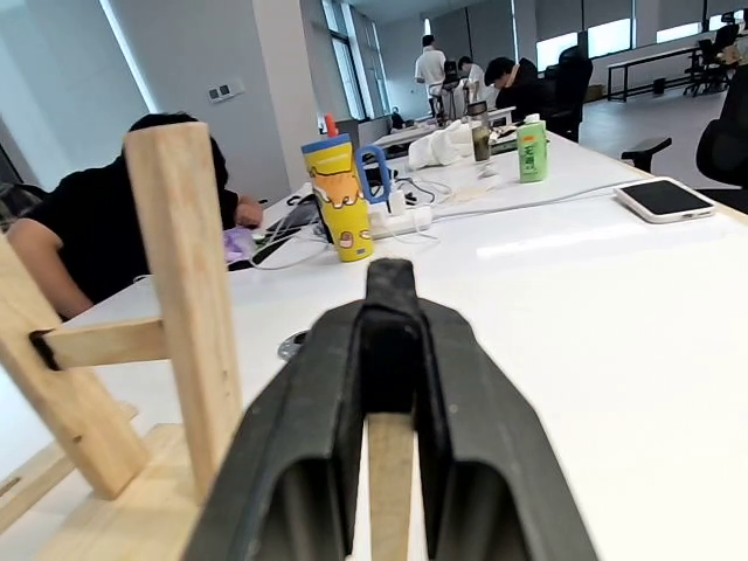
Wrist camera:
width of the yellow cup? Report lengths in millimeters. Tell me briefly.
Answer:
It's about 74 millimetres across.
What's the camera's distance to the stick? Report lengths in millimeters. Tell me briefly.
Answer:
It's 87 millimetres away.
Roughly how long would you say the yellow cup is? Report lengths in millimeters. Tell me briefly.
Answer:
My estimate is 204 millimetres.
